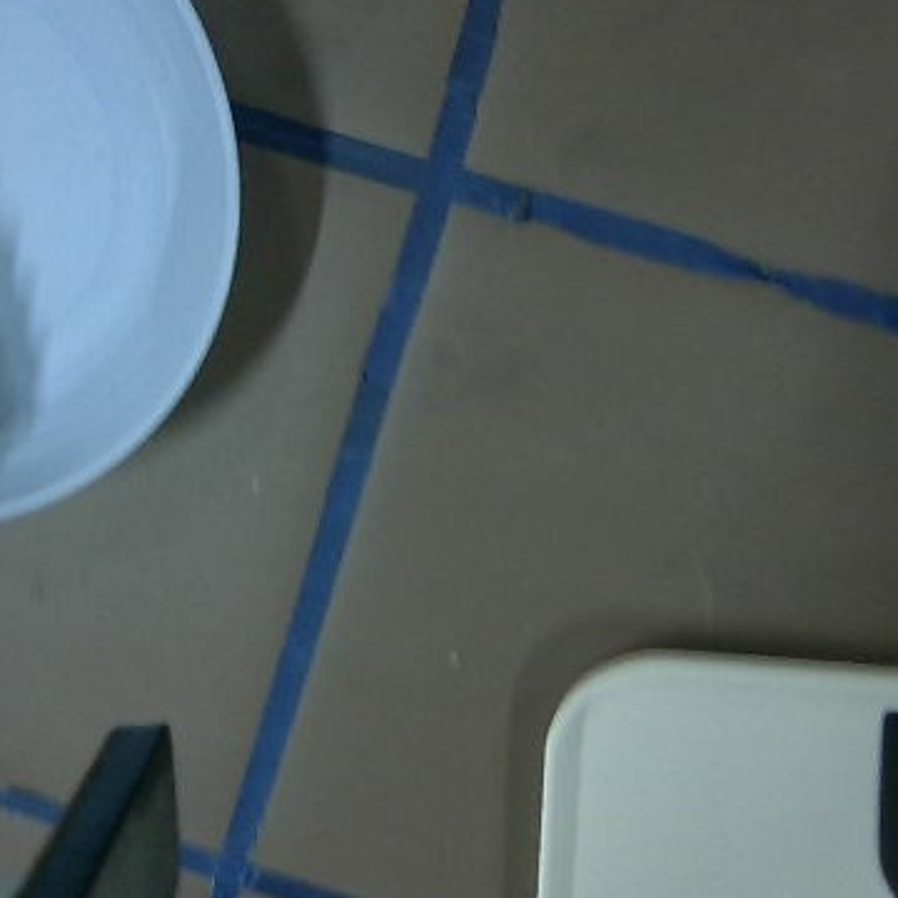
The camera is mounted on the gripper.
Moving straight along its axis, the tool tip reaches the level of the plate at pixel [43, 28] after 17 cm.
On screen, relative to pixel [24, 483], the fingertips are lower.
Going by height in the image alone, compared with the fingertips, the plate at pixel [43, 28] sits higher.
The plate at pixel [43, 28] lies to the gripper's left.
